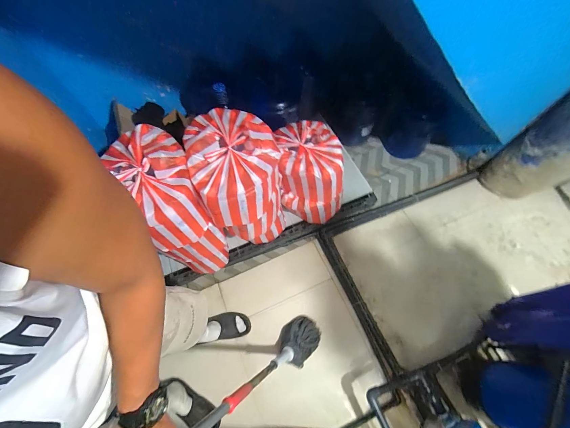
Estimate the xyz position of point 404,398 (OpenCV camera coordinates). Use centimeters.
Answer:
(49.5, 76.5, 104.0)

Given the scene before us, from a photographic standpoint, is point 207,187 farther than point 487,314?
No

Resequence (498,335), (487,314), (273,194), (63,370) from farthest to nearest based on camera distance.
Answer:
(487,314) → (498,335) → (273,194) → (63,370)

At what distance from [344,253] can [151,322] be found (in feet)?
3.72

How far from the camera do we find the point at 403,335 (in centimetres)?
117.9

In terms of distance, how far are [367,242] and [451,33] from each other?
3.143 ft

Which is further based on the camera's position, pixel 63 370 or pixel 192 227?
pixel 192 227

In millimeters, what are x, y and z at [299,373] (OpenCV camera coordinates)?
(67, 760, 1195)

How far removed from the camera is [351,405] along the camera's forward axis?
3.607 feet

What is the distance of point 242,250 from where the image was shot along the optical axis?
1.25 meters

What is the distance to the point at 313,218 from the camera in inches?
48.28

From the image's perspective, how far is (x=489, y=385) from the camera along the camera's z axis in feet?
3.14

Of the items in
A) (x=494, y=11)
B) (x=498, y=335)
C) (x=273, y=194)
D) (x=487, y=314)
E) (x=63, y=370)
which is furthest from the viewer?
(x=487, y=314)

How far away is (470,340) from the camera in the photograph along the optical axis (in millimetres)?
1129

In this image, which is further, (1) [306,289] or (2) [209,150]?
(1) [306,289]

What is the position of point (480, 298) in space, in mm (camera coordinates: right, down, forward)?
(978, 423, 1253)

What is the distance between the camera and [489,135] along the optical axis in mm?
1321

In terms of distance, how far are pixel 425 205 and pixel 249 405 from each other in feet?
4.48

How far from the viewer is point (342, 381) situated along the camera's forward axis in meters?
1.15

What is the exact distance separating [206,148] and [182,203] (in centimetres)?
17.9

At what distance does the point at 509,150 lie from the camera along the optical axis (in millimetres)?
1301

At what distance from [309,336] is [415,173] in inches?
43.82

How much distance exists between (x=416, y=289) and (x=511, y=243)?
62.2 cm
